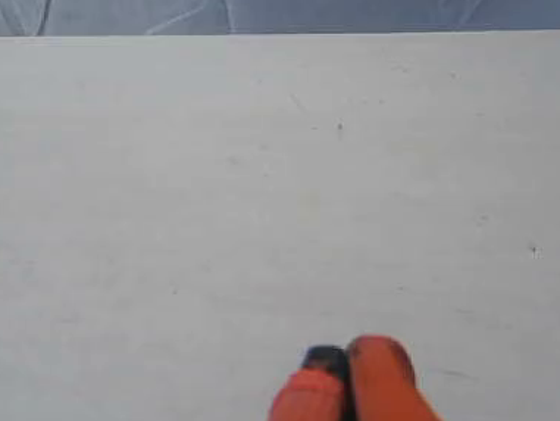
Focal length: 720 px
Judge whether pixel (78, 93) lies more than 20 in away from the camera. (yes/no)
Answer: yes
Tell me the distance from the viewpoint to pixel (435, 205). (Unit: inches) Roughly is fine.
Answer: roughly 17 in
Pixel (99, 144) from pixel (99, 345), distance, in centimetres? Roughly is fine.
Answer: roughly 21 cm
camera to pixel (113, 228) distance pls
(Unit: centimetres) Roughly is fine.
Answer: roughly 45 cm
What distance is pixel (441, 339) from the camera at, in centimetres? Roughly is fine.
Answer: roughly 35 cm
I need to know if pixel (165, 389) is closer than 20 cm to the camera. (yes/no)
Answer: no
